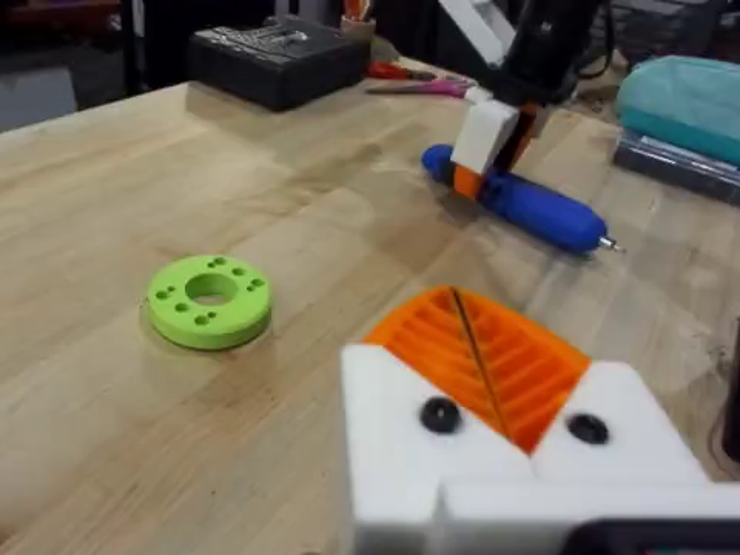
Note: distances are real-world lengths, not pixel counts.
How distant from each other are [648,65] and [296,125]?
46.1 centimetres

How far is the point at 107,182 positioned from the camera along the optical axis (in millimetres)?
521

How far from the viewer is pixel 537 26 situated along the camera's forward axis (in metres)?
0.489

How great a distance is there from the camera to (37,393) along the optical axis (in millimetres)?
322

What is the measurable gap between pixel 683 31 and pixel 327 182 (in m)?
1.509

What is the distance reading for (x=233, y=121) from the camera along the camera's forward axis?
0.681m

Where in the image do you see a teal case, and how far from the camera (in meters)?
(731, 107), 0.733 meters

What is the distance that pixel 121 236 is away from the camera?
45.9 cm

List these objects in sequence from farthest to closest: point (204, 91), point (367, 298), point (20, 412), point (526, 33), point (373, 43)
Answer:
point (373, 43) → point (204, 91) → point (526, 33) → point (367, 298) → point (20, 412)

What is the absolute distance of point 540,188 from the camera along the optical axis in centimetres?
56.8

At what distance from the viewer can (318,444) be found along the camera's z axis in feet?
1.094

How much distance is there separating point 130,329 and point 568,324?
341 millimetres

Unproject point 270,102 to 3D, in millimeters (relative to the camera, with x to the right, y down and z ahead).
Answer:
(-128, -225, 715)

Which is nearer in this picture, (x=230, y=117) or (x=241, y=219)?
(x=241, y=219)

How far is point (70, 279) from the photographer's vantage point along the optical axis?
40.5cm

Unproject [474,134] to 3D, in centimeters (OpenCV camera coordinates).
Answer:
(9.6, -13.4, 54.0)

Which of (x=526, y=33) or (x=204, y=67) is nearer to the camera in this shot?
(x=526, y=33)

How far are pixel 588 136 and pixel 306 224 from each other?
506 mm
